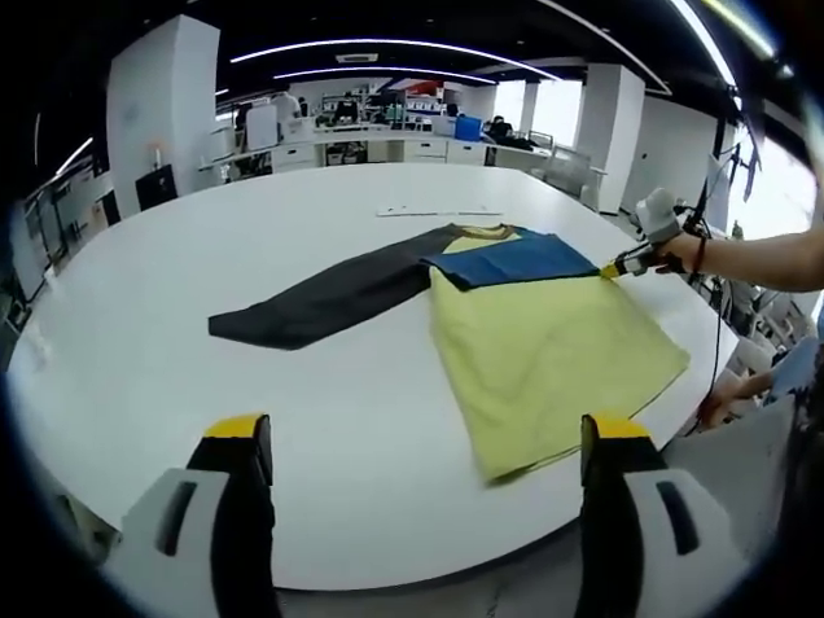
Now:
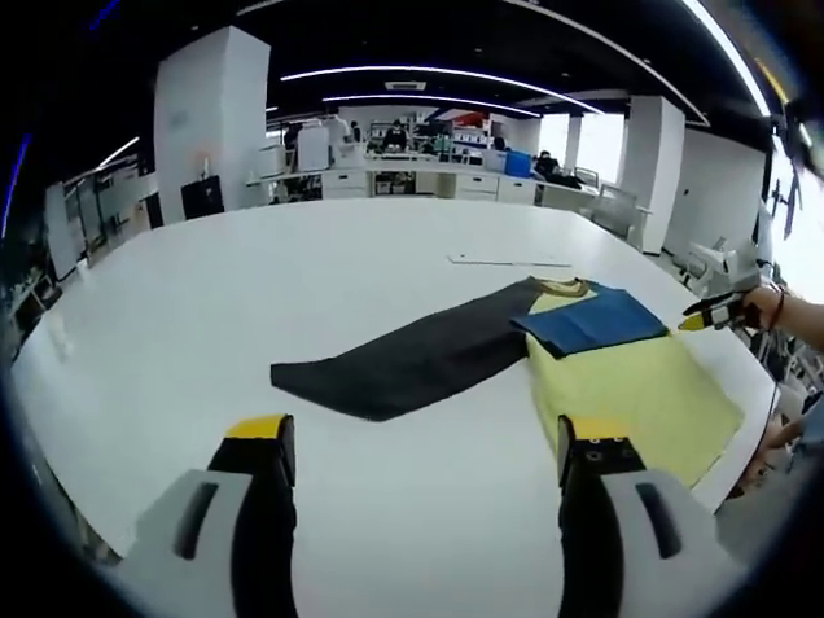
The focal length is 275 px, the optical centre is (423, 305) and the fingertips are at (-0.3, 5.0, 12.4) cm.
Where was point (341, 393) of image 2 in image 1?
[264, 330]
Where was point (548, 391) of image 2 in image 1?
[445, 318]
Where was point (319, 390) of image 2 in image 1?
[247, 331]
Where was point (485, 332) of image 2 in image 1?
[393, 268]
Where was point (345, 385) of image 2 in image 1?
[268, 324]
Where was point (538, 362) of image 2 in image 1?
[437, 291]
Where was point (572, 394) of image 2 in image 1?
[476, 323]
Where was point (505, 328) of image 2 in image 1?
[412, 263]
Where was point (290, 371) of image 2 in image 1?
[224, 320]
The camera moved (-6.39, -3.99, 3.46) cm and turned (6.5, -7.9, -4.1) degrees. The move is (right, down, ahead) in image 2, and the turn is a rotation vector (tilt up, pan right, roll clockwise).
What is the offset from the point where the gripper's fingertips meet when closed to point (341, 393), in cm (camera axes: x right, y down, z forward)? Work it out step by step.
In image 1: (264, 330)
Lens distortion: too large to triangulate
Estimated depth ≈ 26.2 cm
Right of the camera ≈ -8.4 cm
Down from the camera ≈ 9.0 cm
Offset = (right, down, depth) - fingertips = (-8.4, 9.0, 26.2) - (-0.3, 5.0, 12.4) = (-8.1, 4.0, 13.8) cm
Would closing now pinch that exact spot? no
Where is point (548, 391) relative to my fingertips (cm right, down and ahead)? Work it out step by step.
In image 1: (445, 318)
Lens distortion: too large to triangulate
Estimated depth ≈ 26.5 cm
Right of the camera ≈ 13.6 cm
Down from the camera ≈ 9.4 cm
Offset = (right, down, depth) - fingertips = (13.6, 9.4, 26.5) - (-0.3, 5.0, 12.4) = (13.9, 4.4, 14.1) cm
Would closing now pinch that exact spot? no
